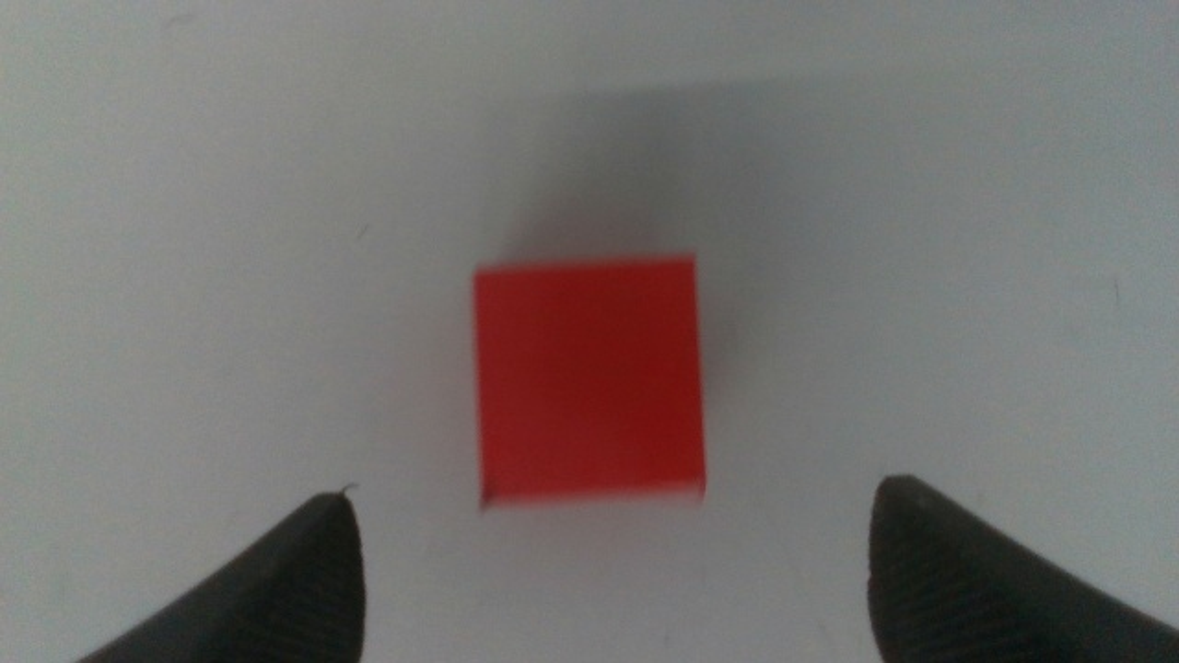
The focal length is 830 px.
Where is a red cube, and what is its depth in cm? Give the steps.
Pixel: (586, 337)
Endpoints: (582, 263), (594, 491)
Size in the image = √((594 - 582)² + (491 - 263)²) = 228 px
Actual size ≈ 4.9 cm
Distance from the camera = focal length · actual size / size in the image = 830 · 4.9 / 228 = 17.8 cm
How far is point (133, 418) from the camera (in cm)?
22.4
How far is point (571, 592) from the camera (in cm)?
23.0
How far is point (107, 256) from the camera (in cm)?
22.4
